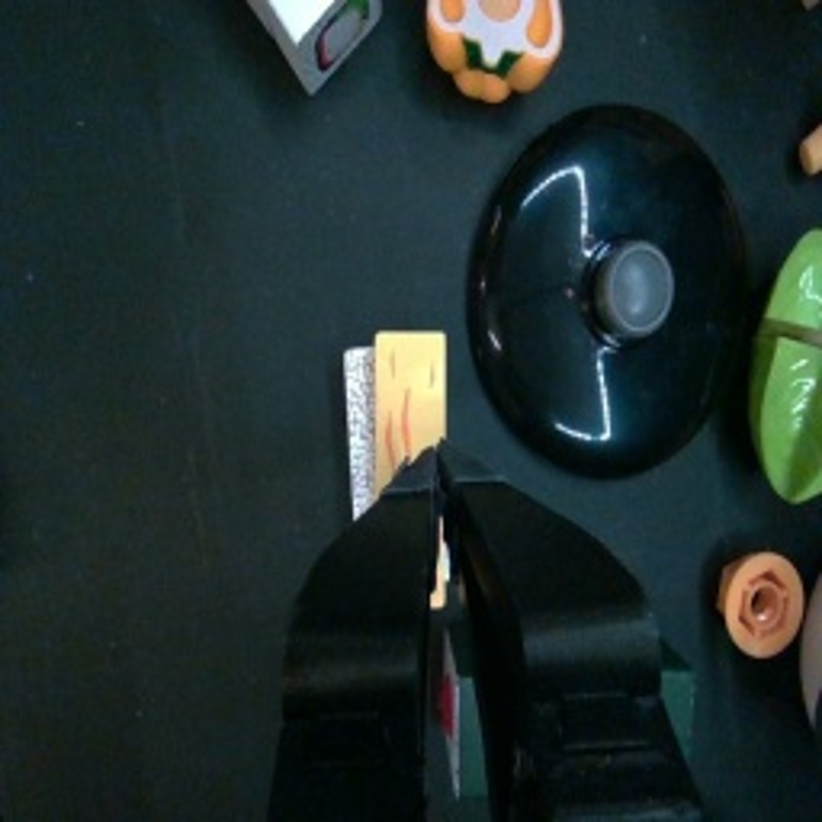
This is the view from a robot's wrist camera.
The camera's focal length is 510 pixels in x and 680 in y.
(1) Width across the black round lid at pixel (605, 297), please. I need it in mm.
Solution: 115
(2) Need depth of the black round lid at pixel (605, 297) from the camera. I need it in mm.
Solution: 191
